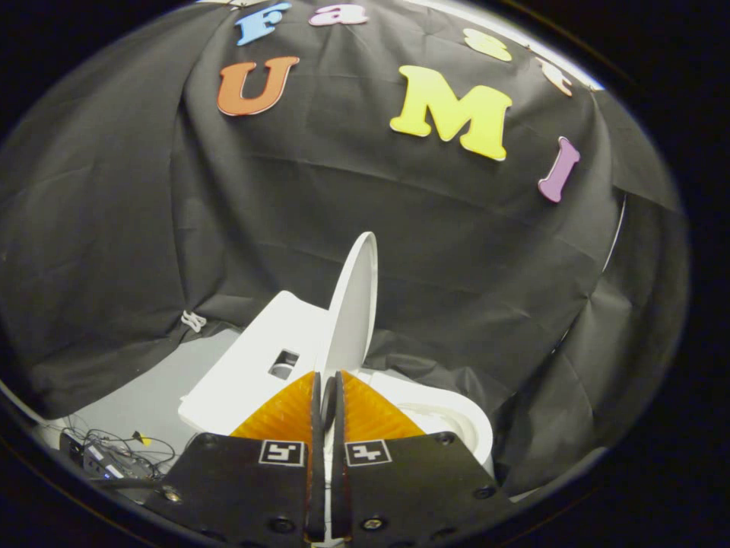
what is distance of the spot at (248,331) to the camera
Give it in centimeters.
Close to 38.9 cm.
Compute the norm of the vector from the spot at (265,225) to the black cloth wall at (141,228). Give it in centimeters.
Best guess: 56.4 cm.
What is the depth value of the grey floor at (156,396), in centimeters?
About 58.1 cm.
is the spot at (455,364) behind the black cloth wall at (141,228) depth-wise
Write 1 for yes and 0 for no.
1
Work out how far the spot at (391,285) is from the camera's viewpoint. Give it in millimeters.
Roughly 998 mm from the viewpoint.
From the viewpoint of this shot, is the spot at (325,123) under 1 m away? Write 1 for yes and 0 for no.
1
